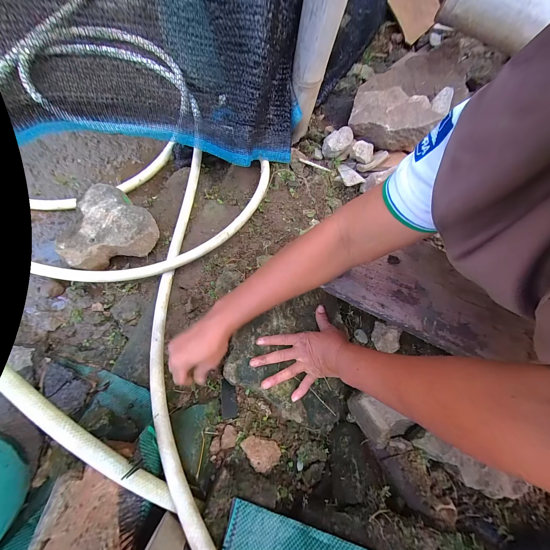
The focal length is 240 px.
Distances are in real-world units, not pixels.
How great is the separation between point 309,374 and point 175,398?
227 mm

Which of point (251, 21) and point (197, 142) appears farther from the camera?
point (197, 142)

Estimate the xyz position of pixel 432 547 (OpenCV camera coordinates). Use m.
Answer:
(0.187, 0.325, 0.282)

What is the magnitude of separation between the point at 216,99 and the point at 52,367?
1.767 feet

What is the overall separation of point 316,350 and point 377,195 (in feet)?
0.760

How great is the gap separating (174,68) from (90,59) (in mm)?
122

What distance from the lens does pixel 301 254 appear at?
0.999 feet

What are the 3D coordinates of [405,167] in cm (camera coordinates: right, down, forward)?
(12.7, -10.4, 22.9)

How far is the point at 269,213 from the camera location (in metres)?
0.525

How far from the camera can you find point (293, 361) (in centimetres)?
38.5

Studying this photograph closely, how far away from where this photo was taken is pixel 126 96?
1.407 ft

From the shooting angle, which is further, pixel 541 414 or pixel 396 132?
pixel 396 132

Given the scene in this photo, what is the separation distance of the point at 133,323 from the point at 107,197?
25.2cm

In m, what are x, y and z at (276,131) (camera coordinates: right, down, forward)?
(0.004, -0.310, 0.510)

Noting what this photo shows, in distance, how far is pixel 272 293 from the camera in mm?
318

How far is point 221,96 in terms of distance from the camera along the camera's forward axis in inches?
16.96

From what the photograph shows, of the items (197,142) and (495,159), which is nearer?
(495,159)

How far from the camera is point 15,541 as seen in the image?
298 mm

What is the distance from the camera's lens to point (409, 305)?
15.16 inches

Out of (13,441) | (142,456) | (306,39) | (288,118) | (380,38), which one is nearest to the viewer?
(142,456)

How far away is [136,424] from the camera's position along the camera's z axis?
365mm

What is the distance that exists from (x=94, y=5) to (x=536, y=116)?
1.734 feet

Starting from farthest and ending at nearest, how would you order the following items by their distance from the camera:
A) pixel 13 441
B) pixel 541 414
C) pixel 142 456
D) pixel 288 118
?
1. pixel 288 118
2. pixel 13 441
3. pixel 142 456
4. pixel 541 414
